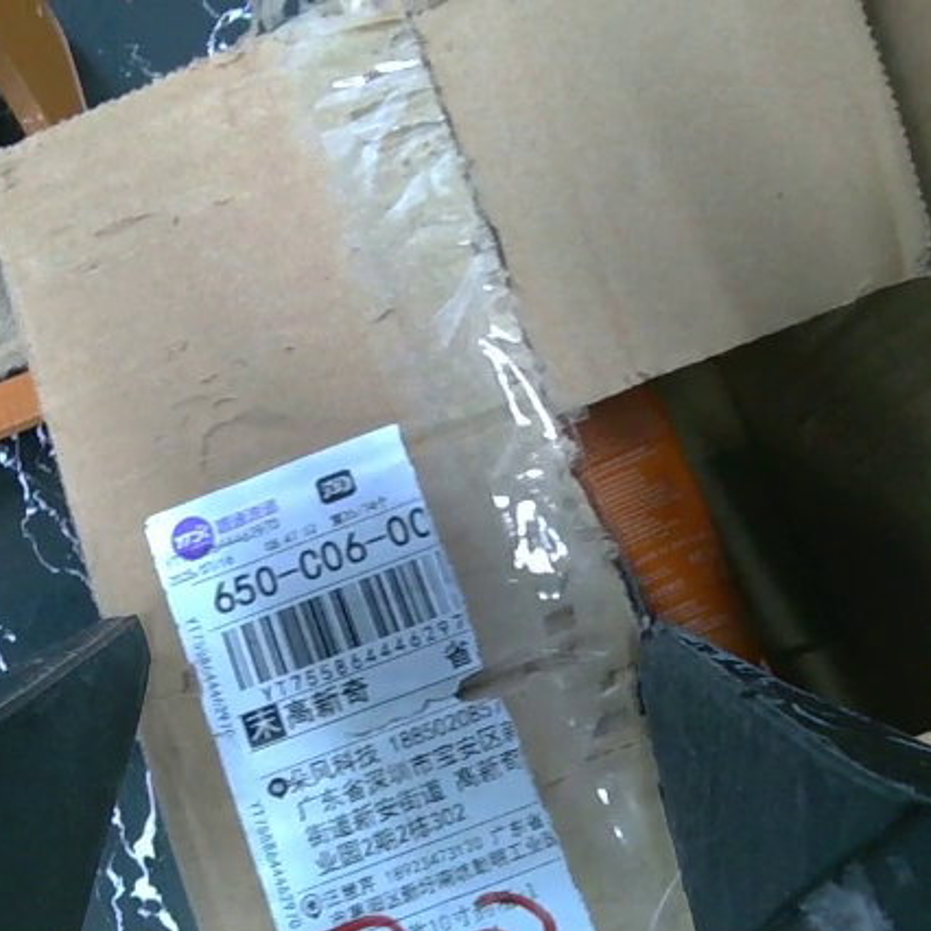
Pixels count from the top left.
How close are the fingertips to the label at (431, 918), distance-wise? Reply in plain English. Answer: The straight-line distance between the gripper tips and the label at (431, 918) is 4.5 cm.
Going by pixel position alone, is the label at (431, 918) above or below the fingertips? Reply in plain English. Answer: In the frame, the label at (431, 918) is below the fingertips.
